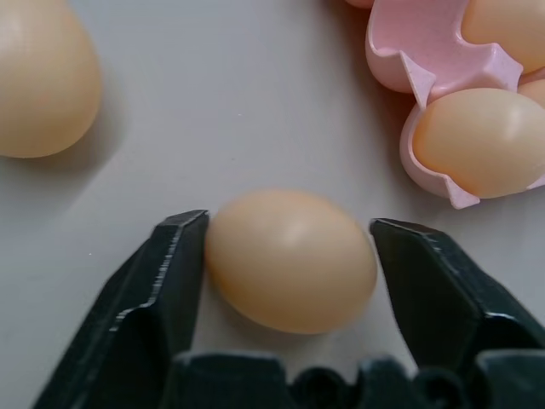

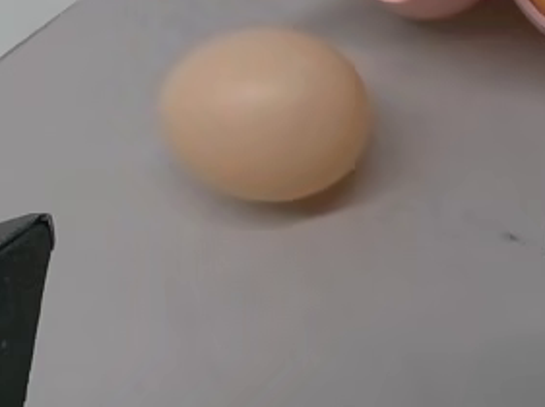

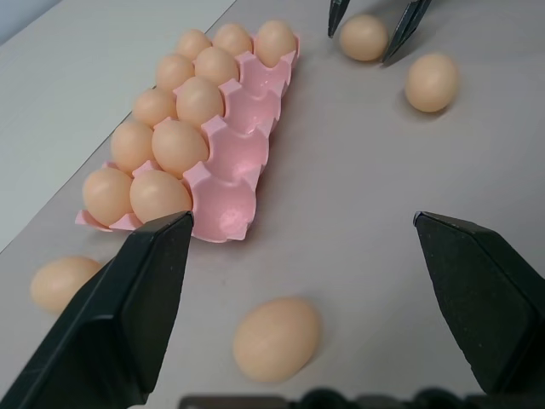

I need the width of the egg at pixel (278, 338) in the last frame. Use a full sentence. The span of the egg at pixel (278, 338) in the last frame from edge to edge is 4.8 cm.
